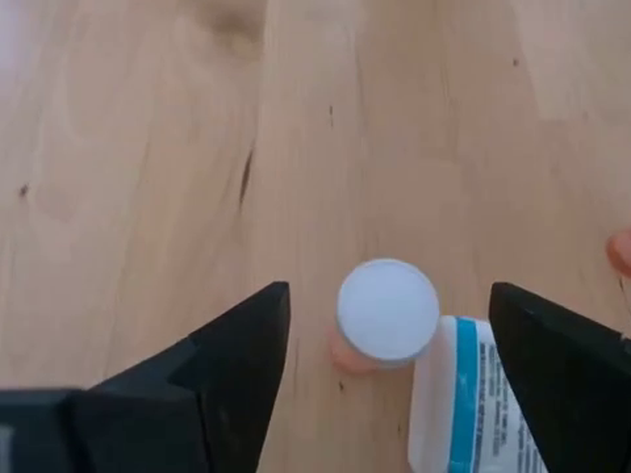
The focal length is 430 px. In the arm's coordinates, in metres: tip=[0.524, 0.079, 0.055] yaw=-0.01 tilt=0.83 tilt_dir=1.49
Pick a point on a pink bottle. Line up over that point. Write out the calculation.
Pink bottle: at (385, 314)
Going straight down, the gripper lands at: (393, 309)
Gap right in the image ≈ -0.003 m
Gap up in the image ≈ -0.003 m
Image right, in the arm's axes = (cos(yaw), sin(yaw)) = (cos(-0.01), sin(-0.01)) = (1.000, -0.010)
Image up, in the arm's axes = (-sin(yaw), cos(yaw)) = (0.010, 1.000)
Move = gap right * image right + gap up * image up = -0.003 * (1.000, -0.010) + (-0.003) * (0.010, 1.000) = (-0.003, -0.003) m
Target = tip + move = (0.524, 0.079) + (-0.003, -0.003) = (0.521, 0.076) m
Distance to move = sqrt((-0.003)^2 + (-0.003)^2) = 0.004 m
Already lined up (within 0.02 m)? 0.004 < 0.02, so yes
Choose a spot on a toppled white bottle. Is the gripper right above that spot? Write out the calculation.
Toppled white bottle: at (471, 401)
Going straight down, the gripper lands at: (393, 309)
Gap right in the image ≈ 0.025 m
Gap up in the image ≈ -0.020 m
Image right, in the arm's axes = (cos(yaw), sin(yaw)) = (cos(-0.01), sin(-0.01)) = (1.000, -0.010)
Image up, in the arm's axes = (-sin(yaw), cos(yaw)) = (0.010, 1.000)
Move = gap right * image right + gap up * image up = 0.025 * (1.000, -0.010) + (-0.020) * (0.010, 1.000) = (0.025, -0.020) m
Target = tip + move = (0.524, 0.079) + (0.025, -0.020) = (0.549, 0.059) m
Distance to move = sqrt(0.025^2 + (-0.020)^2) = 0.032 m
Lined up (within 0.02 m)? 0.032 >= 0.02, so no
